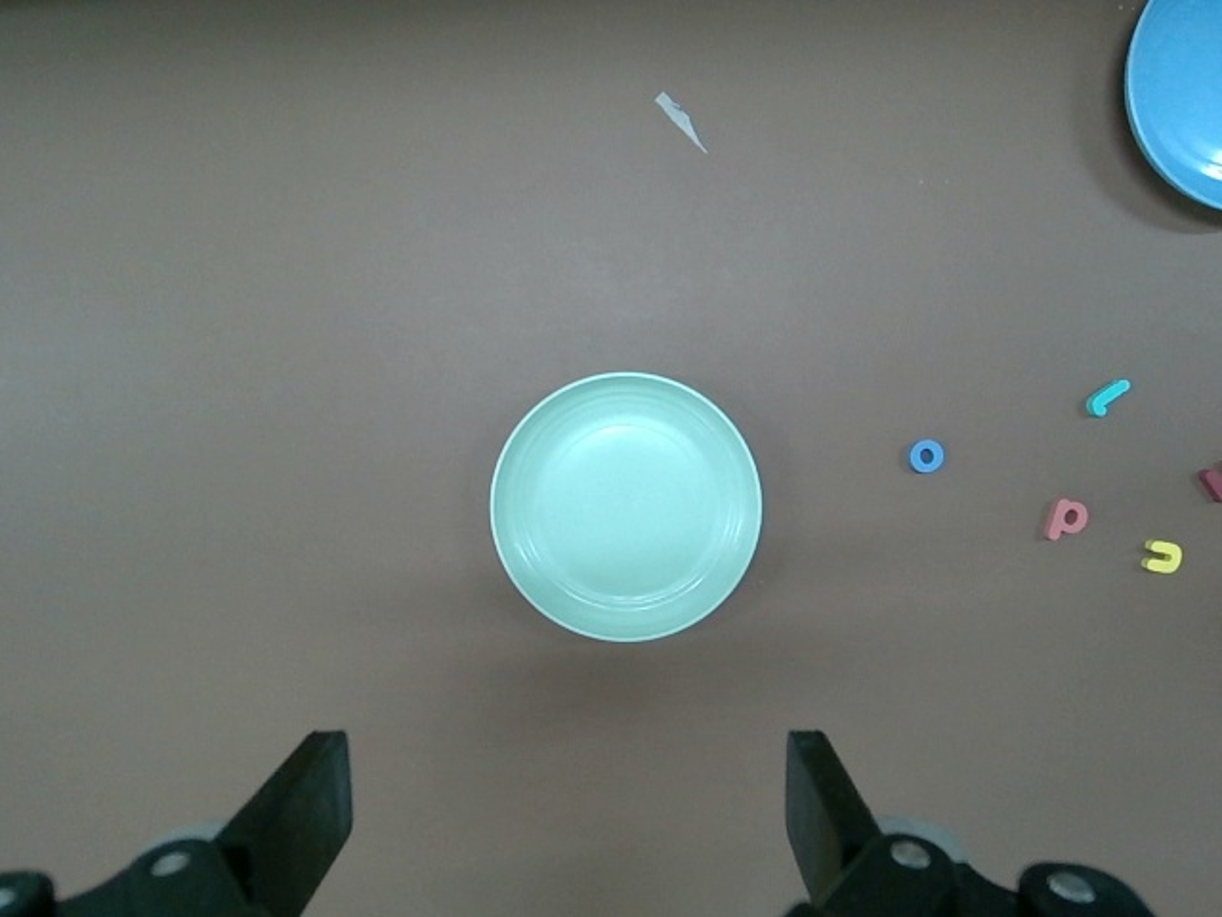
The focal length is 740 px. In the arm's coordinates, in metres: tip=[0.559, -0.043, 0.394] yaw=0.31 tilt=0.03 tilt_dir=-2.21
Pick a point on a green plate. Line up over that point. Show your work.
Green plate: at (627, 505)
Going straight down, the gripper lands at: (617, 493)
Error right in the image ≈ 0.007 m
Error up in the image ≈ -0.010 m
Image right, in the arm's axes = (cos(yaw), sin(yaw)) = (cos(0.31), sin(0.31)) = (0.952, 0.305)
Image up, in the arm's axes = (-sin(yaw), cos(yaw)) = (-0.305, 0.952)
Move = error right * image right + error up * image up = 0.007 * (0.952, 0.305) + (-0.010) * (-0.305, 0.952) = (0.010, -0.007) m
New position = tip + move = (0.559, -0.043) + (0.010, -0.007) = (0.569, -0.050) m
Length of the move = sqrt(0.010^2 + (-0.007)^2) = 0.012 m
Lined up already (within 0.02 m)? 0.012 < 0.02, so yes
